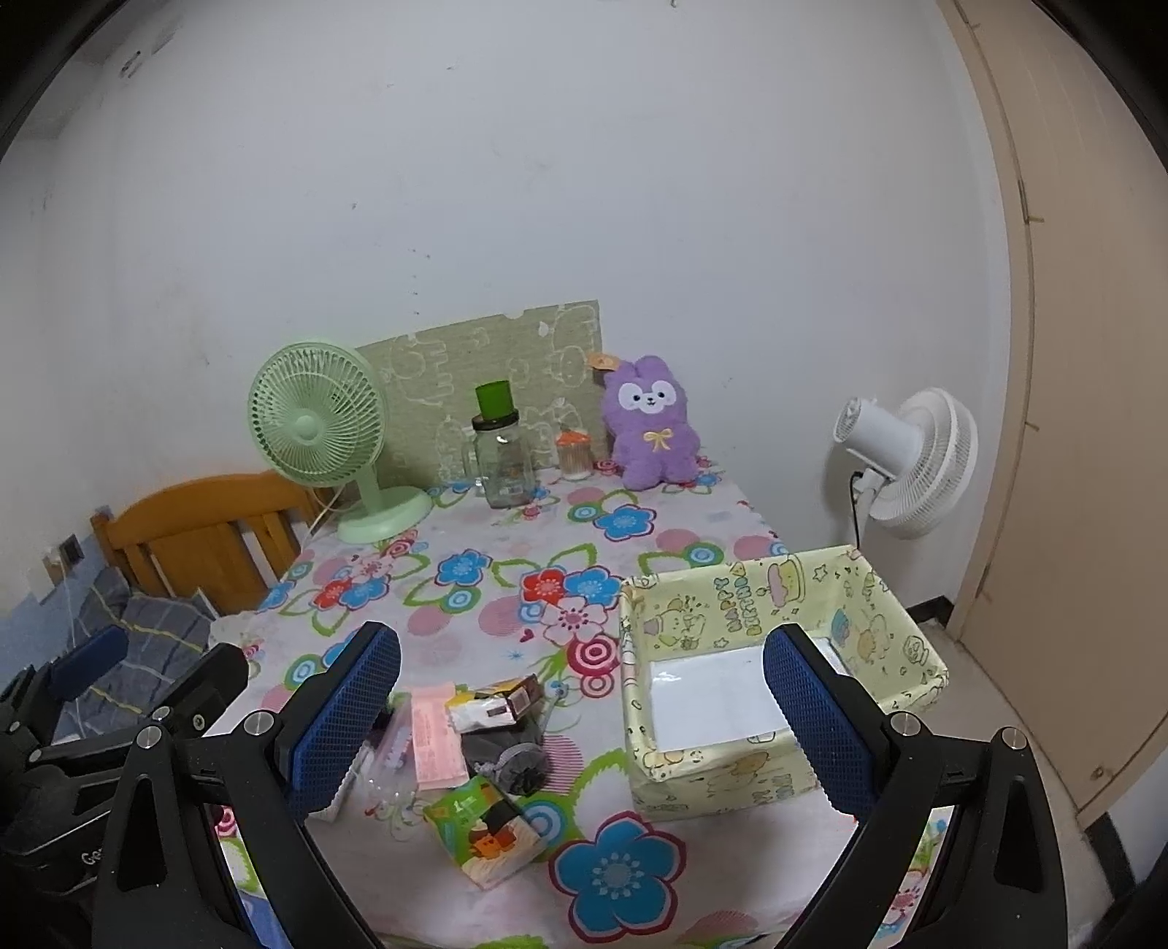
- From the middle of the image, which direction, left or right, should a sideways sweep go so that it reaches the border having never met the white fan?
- Left.
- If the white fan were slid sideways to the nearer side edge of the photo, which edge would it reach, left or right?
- Right.
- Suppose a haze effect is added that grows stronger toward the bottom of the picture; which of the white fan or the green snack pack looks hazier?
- The green snack pack.
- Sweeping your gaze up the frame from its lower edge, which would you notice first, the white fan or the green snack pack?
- The green snack pack.
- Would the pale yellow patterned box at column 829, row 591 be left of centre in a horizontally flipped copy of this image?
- Yes.
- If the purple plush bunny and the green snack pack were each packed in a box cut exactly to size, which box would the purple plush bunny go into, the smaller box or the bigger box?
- The bigger box.
